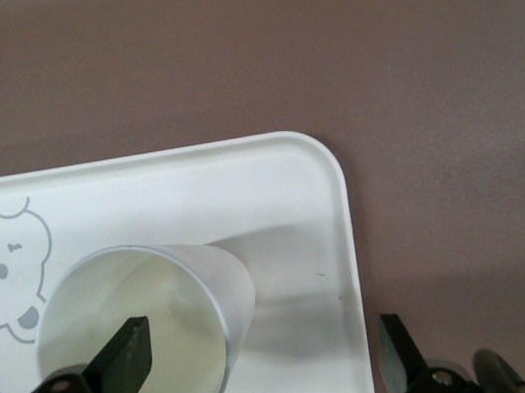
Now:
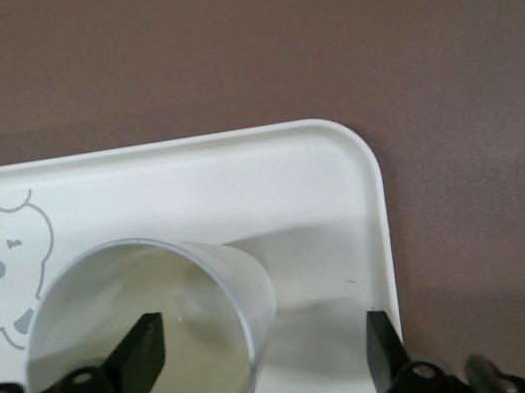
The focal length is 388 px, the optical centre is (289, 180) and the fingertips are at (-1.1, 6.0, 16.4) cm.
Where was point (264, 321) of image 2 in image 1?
[241, 315]
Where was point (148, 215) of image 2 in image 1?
[138, 220]
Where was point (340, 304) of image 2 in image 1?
[312, 295]
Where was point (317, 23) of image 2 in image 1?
[288, 41]
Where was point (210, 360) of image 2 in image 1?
[196, 347]
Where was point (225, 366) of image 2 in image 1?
[208, 352]
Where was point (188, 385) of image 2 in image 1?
[177, 369]
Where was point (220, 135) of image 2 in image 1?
[201, 146]
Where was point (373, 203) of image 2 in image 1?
[339, 207]
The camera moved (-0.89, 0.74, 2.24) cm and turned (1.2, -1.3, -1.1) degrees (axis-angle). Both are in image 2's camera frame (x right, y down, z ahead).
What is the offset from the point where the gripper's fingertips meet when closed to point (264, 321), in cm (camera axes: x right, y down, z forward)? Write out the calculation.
In image 1: (241, 315)
Lens distortion: small
Without the rotation = (241, 315) rotated by (-1.2, 1.3, 1.1) degrees = (247, 323)
Shift in x = 247 - 264 = -17 px
Pixels from centre = 247 - 289 = -42 px
Depth = (focal length * move right - pixels from centre * move ahead) / shift = (388 * (-0.89) - (-42) * 2.24) / (-17) = (-345.32 - (-94.08)) / (-17) = -251.24 / (-17) = 14.8 cm
Right of the camera = (x - centre x) * depth / focal length = (264 - 289) * 14.8 / 388 = -1.0 cm
Down from the camera = (y - centre y) * depth / focal length = (321 - 180) * 14.8 / 388 = 5.4 cm
Offset = (right, down, depth) - fingertips = (-1.0, 5.4, 14.8) - (-1.1, 6.0, 16.4) = (0.1, -0.6, -1.6) cm
Between the fingers? yes
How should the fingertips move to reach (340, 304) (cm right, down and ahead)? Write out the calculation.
In image 1: (312, 295)
Lens distortion: small
Without the rotation = (312, 295) rotated by (-1.2, 1.3, 1.1) degrees = (319, 305)
Shift in x = 319 - 340 = -21 px
Pixels from centre = 319 - 289 = 30 px
Depth = (focal length * move right - pixels from centre * move ahead) / shift = (388 * (-0.89) - 30 * 2.24) / (-21) = (-345.32 - 67.2) / (-21) = -412.52 / (-21) = 19.6 cm
Right of the camera = (x - centre x) * depth / focal length = (340 - 289) * 19.6 / 388 = 2.6 cm
Down from the camera = (y - centre y) * depth / focal length = (304 - 180) * 19.6 / 388 = 6.3 cm
Offset = (right, down, depth) - fingertips = (2.6, 6.3, 19.6) - (-1.1, 6.0, 16.4) = (3.7, 0.3, 3.2) cm
Between the fingers? no
